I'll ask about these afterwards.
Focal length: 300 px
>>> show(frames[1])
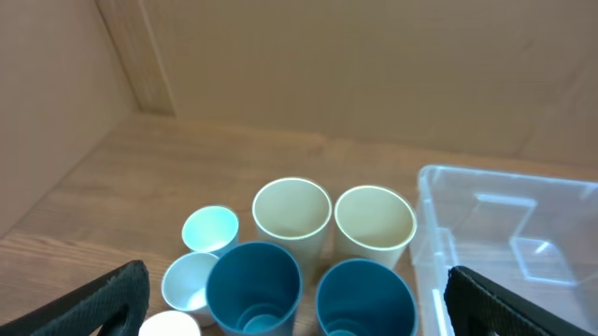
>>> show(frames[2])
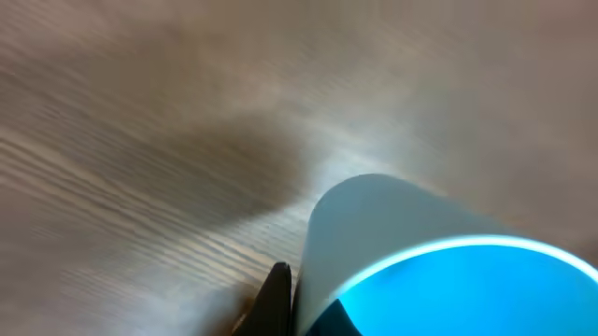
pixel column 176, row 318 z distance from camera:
255 mm
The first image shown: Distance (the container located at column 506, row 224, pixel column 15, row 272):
773 mm
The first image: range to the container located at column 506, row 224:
490 mm
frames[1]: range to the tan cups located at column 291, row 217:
431 mm
